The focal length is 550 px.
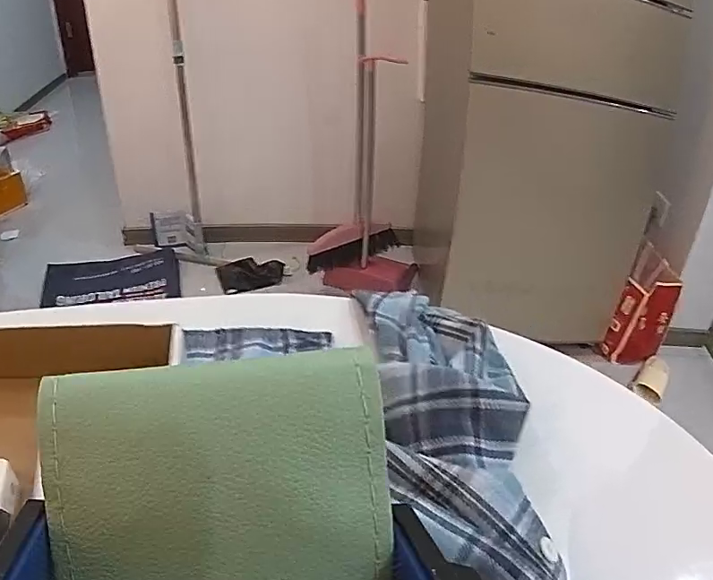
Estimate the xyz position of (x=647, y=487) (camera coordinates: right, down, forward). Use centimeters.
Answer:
(17.9, 10.5, 28.0)

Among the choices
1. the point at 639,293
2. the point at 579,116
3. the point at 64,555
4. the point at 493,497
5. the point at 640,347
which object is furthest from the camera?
the point at 640,347

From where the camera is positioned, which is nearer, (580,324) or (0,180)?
(580,324)

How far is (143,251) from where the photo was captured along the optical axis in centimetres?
170.7

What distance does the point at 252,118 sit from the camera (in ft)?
5.04

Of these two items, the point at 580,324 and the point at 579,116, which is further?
the point at 580,324

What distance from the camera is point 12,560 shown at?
72mm

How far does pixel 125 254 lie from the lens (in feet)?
5.59

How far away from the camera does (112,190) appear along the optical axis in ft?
6.81

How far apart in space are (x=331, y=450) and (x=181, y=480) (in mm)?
30

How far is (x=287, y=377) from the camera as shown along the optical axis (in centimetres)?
10.8

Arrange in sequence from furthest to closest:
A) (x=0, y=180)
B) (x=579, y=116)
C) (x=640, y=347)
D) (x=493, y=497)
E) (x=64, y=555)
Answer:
(x=0, y=180), (x=640, y=347), (x=579, y=116), (x=493, y=497), (x=64, y=555)

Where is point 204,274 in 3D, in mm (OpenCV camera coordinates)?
(-459, -50, 1636)

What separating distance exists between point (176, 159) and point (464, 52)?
37.03 inches

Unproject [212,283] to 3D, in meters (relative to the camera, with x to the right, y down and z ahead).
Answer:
(-0.425, -0.021, 1.601)

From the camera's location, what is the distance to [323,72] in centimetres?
147.3

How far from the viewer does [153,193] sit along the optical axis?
1651 mm

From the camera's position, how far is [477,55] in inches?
40.42

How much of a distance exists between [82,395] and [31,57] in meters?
4.07

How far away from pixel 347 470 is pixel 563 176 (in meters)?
1.22

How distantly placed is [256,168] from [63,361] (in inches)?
55.72

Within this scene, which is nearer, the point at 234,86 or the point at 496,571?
the point at 496,571

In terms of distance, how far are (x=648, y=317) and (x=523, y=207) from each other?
0.53 meters
